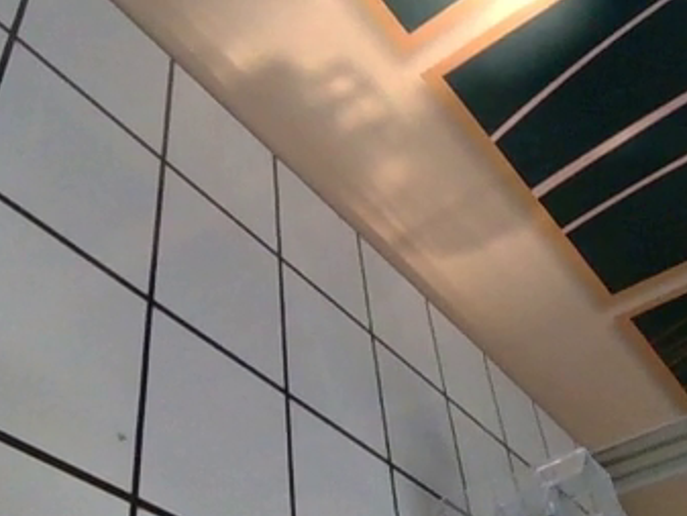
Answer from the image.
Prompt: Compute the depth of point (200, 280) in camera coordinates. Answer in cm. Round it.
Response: Roughly 40 centimetres from the viewpoint.

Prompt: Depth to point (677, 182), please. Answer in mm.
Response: The camera is 678 millimetres from point (677, 182).

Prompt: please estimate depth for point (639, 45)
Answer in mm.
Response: I'd estimate 582 millimetres.

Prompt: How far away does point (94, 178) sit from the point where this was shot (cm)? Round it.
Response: 37 centimetres or so.

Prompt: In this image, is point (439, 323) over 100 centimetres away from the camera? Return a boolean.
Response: false

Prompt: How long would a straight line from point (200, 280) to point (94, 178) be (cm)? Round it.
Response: Best guess: 7 centimetres.

